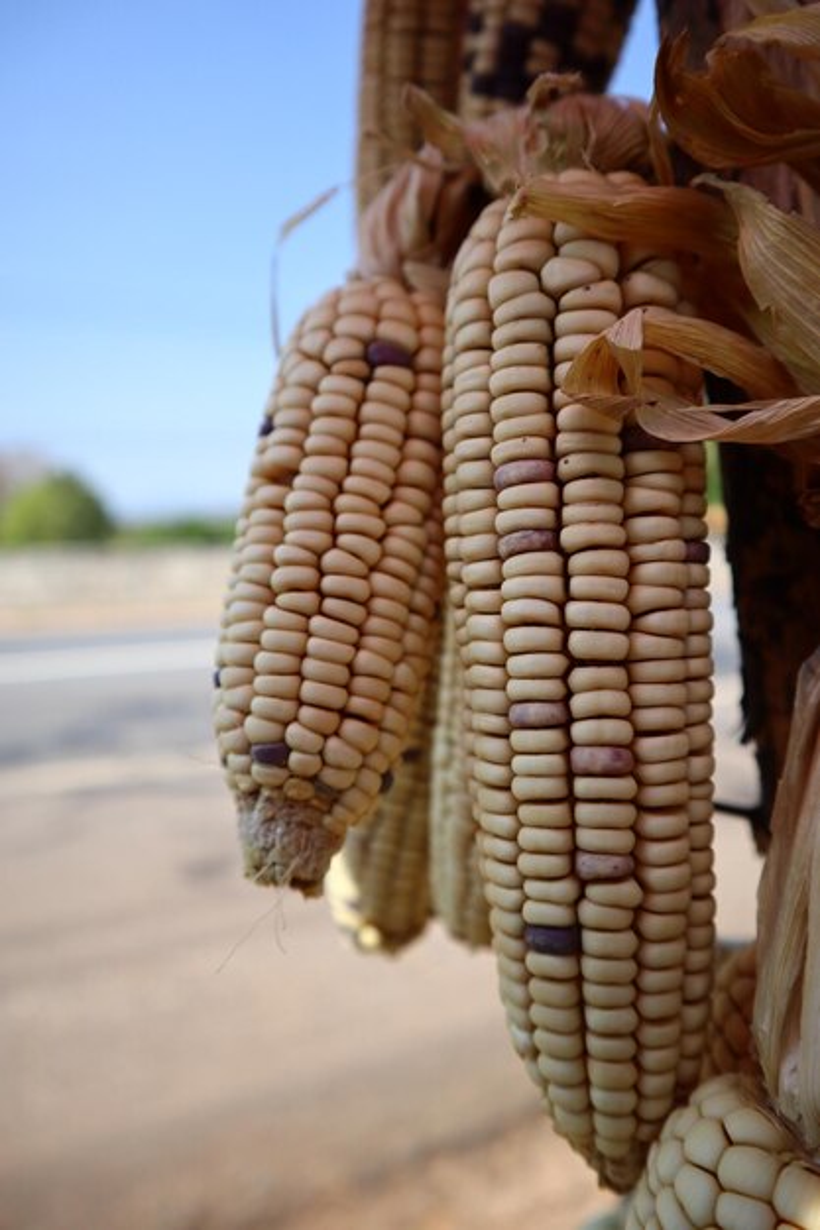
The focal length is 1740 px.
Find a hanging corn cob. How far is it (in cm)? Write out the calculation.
Pixel: (579, 676)
Edge pixels: (571, 111), (626, 1187)
Apparent size = √((626 − 571)² + (1187 − 111)²) = 1077 px
Real size ≈ 19.5 cm
Depth = focal length × real size ÷ apparent size = 1740 × 19.5 ÷ 1077 = 31.5 cm
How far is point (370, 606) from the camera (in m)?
0.334
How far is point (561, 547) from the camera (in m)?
0.313
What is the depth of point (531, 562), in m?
0.312
